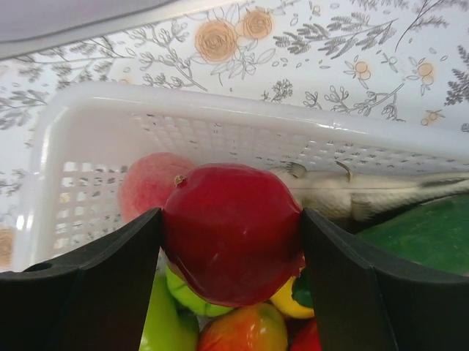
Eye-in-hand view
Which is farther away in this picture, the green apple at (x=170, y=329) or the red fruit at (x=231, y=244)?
The green apple
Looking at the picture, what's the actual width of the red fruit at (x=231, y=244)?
6.0 centimeters
